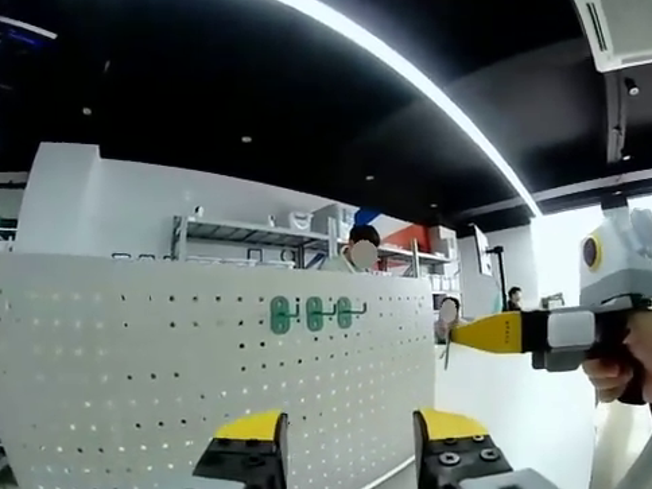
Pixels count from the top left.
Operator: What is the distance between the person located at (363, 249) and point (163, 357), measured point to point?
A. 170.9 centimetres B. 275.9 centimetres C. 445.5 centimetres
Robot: A. 170.9 centimetres
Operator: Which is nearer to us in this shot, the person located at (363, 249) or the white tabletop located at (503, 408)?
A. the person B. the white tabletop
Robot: B. the white tabletop
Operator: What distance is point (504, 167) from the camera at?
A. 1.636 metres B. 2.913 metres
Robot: B. 2.913 metres
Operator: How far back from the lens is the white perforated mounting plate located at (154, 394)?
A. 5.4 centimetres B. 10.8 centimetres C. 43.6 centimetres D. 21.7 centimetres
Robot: D. 21.7 centimetres
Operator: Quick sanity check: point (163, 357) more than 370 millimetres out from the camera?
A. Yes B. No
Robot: B. No
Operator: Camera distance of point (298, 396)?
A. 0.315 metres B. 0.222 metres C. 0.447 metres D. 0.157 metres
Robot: A. 0.315 metres
